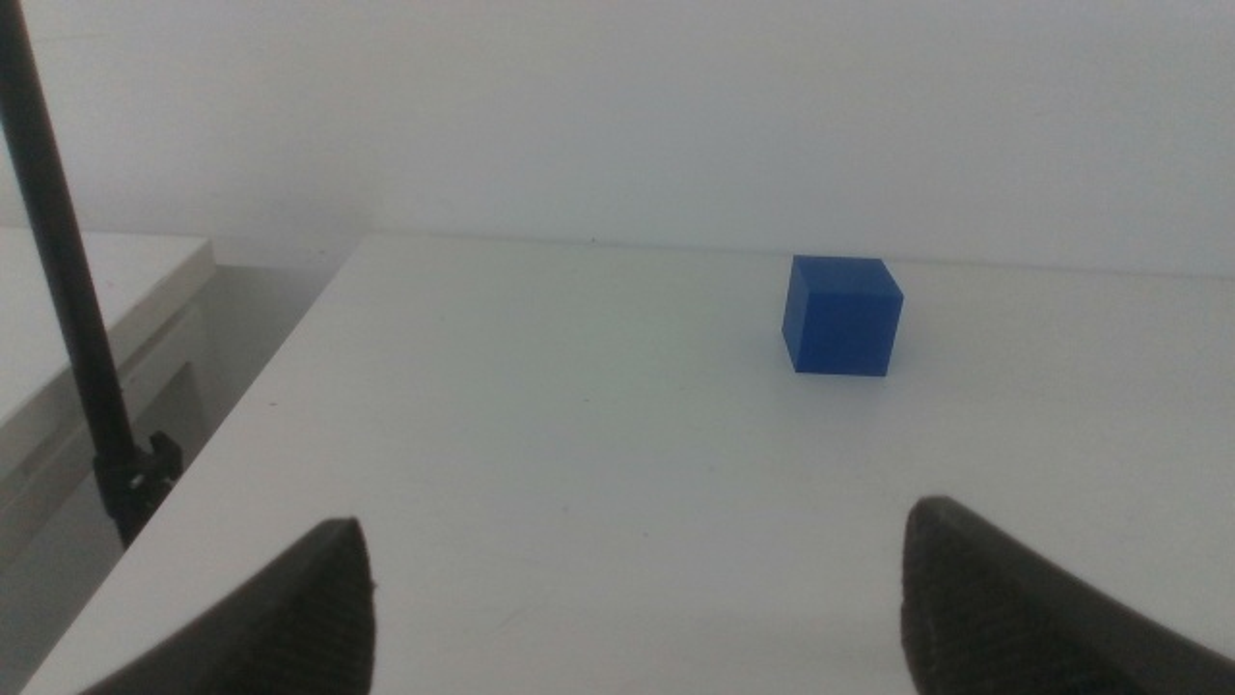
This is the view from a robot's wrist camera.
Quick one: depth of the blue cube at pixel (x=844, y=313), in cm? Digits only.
46.7
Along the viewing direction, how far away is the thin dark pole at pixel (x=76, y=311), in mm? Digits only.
436
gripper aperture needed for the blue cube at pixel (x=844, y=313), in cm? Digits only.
6.3
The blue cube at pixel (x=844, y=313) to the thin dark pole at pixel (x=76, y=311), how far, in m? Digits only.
0.391
